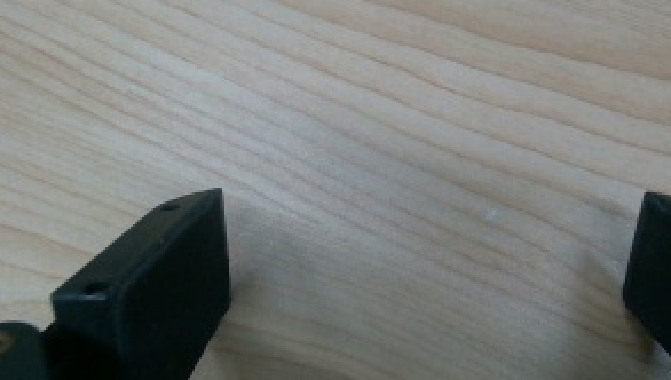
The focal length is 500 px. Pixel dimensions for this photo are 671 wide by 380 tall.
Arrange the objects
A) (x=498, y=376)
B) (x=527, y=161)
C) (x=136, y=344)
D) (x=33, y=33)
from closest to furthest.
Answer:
(x=136, y=344), (x=498, y=376), (x=527, y=161), (x=33, y=33)

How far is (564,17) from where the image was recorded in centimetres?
13.3

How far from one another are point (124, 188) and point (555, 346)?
0.323 ft

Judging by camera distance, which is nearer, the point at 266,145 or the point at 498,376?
the point at 498,376

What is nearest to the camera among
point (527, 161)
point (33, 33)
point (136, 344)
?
point (136, 344)

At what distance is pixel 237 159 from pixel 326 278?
36 mm

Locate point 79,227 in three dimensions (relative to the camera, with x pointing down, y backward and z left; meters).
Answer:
(0.008, -0.113, 0.056)

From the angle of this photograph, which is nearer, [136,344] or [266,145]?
[136,344]

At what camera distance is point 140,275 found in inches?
2.58

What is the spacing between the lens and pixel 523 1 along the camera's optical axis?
13.7 centimetres

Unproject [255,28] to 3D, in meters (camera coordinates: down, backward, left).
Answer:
(-0.044, -0.139, 0.022)

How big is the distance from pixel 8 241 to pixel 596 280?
0.411 feet

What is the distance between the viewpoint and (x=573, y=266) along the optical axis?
3.92 inches

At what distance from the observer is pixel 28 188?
11.9 cm

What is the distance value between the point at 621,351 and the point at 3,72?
16.1 centimetres

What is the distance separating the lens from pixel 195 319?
7.9 cm

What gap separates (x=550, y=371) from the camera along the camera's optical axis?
9.0cm

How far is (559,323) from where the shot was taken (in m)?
0.094

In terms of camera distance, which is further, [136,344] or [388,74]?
[388,74]

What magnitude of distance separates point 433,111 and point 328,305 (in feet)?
0.177

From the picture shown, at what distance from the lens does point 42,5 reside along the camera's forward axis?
14.9cm

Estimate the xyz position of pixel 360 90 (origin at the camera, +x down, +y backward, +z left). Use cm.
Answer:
(-2.5, -12.6, -0.7)

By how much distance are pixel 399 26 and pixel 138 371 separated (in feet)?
0.350
